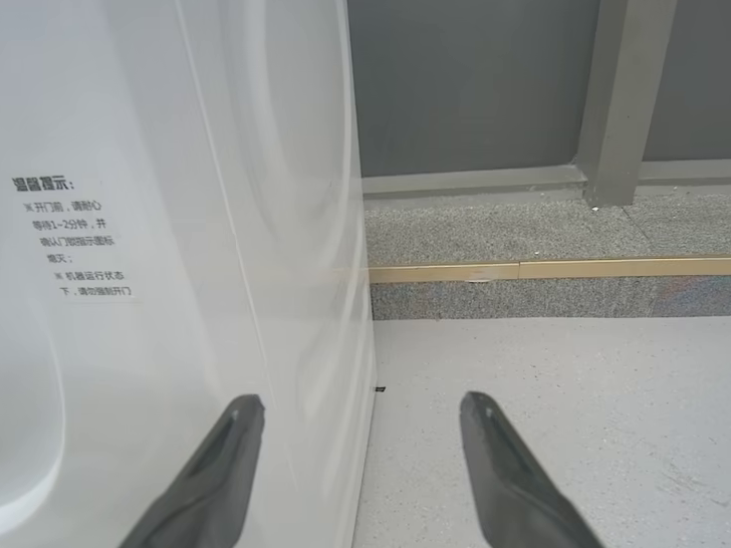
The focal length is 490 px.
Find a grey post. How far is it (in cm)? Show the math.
Position in the image: (639, 70)
Edge pixels: (588, 82), (656, 95)
Size in the image = √((656 - 588)² + (95 - 82)²) = 69 px
Real size ≈ 12.5 cm
Distance = focal length × real size / size in the image = 490 × 12.5 / 69 = 88.8 cm
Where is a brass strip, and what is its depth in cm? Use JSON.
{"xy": [589, 269], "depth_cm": 86.3}
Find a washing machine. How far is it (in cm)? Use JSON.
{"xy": [45, 261], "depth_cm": 18.8}
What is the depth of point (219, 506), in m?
0.081
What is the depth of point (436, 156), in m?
1.079
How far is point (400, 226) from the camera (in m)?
1.025
